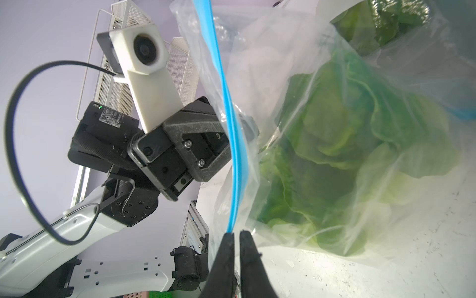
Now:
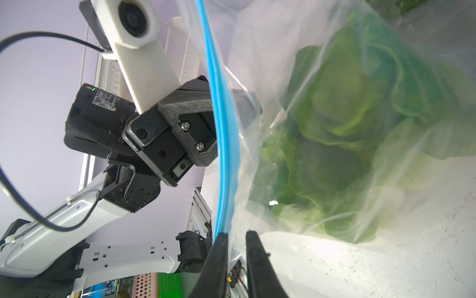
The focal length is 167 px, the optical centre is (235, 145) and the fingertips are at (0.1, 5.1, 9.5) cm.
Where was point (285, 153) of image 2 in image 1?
[279, 170]
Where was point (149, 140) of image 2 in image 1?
[154, 157]
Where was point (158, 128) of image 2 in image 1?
[163, 146]
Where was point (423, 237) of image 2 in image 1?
[410, 250]
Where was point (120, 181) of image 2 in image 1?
[119, 195]
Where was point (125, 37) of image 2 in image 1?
[138, 65]
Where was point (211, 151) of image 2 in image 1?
[211, 168]
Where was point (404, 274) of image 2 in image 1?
[396, 288]
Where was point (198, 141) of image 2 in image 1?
[199, 158]
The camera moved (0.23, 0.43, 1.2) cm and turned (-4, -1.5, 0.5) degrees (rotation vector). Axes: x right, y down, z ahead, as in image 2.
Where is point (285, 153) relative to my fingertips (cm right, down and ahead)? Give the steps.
Match in image 1: (279, 170)
Lens distortion: small
Corrected for the turn = (279, 170) rotated by (4, 1.5, -0.5) degrees = (284, 158)
Parallax in y = 158 - 153 = 5 px, too small to triangulate
Depth ≈ 13.4 cm
Right of the camera = (x - centre x) × depth / focal length = (285 - 235) × 13.4 / 167 = 4.0 cm
Down from the camera = (y - centre y) × depth / focal length = (153 - 145) × 13.4 / 167 = 0.6 cm
Offset = (right, down, depth) - fingertips = (4.0, 0.6, 13.4) - (0.1, 5.1, 9.5) = (3.9, -4.5, 3.9) cm
Would closing now pinch that exact spot? no
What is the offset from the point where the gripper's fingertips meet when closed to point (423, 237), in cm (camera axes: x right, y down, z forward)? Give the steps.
Match in image 1: (410, 250)
Lens distortion: small
Corrected for the turn = (410, 250) rotated by (4, 1.5, -0.5) degrees = (413, 236)
Parallax in x = 413 - 423 = -10 px
Pixels from centre = 413 - 235 = 178 px
Depth = (focal length × move right - pixels from centre × move ahead) / parallax = (167 × 0.23 - 178 × 1.2) / (-10) = (38.41 - 213.6) / (-10) = -175.19 / (-10) = 17.5 cm
Right of the camera ≈ 19.9 cm
Down from the camera ≈ 8.9 cm
Offset = (right, down, depth) - fingertips = (19.9, 8.9, 17.5) - (0.1, 5.1, 9.5) = (19.8, 3.8, 8.0) cm
Would closing now pinch that exact spot? no
